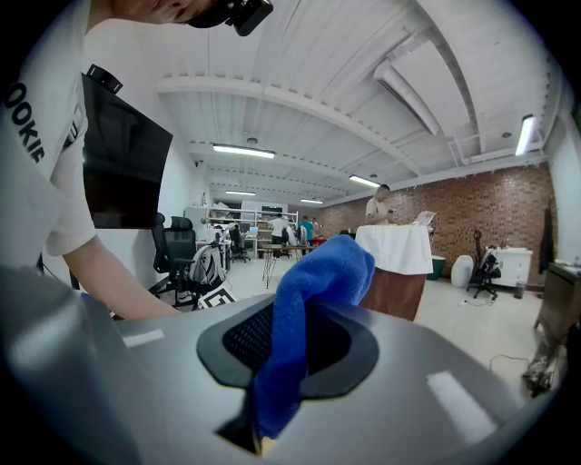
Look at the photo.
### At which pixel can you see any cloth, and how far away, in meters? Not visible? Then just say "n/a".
(313,291), 0.08 m

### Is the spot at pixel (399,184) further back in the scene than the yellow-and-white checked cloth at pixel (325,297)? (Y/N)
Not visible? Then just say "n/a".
n/a

